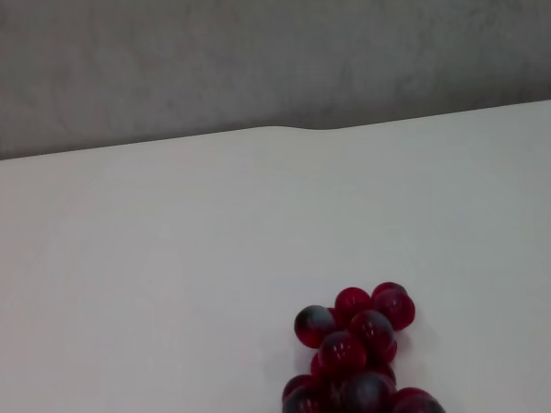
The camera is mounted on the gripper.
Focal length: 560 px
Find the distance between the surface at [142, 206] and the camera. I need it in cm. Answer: 38.5
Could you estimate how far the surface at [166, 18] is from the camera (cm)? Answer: 41.4
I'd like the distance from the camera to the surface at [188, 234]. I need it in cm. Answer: 35.4
